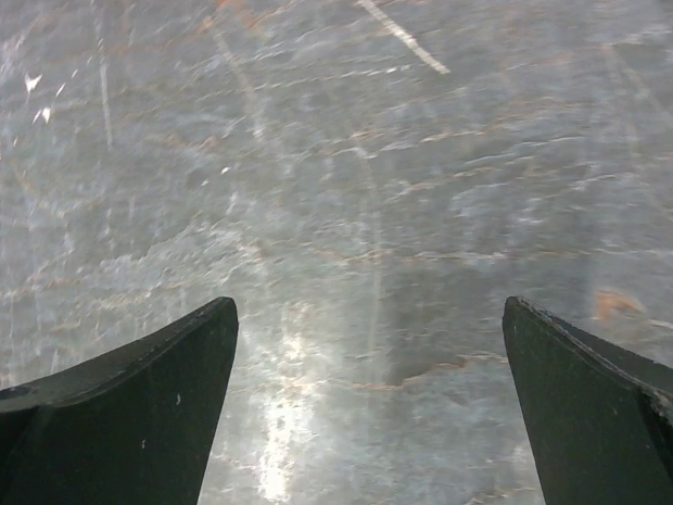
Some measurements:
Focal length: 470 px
what depth is pixel [110, 61] at
Answer in a sentence.
Along the camera's viewing axis, pixel [110, 61] is 29.1 cm out.
Estimate the camera's range to pixel [9, 267]. Answer in a sentence.
The camera is separated from pixel [9, 267] by 29.3 cm.
How much distance separates the camera from pixel [635, 432]? Answer in a sentence.
Pixel [635, 432] is at a depth of 7.1 cm.
Which is nearest the camera out of pixel [436, 273] and pixel [147, 274]? Answer in a sentence.
Between pixel [436, 273] and pixel [147, 274], the one closer to the camera is pixel [436, 273].
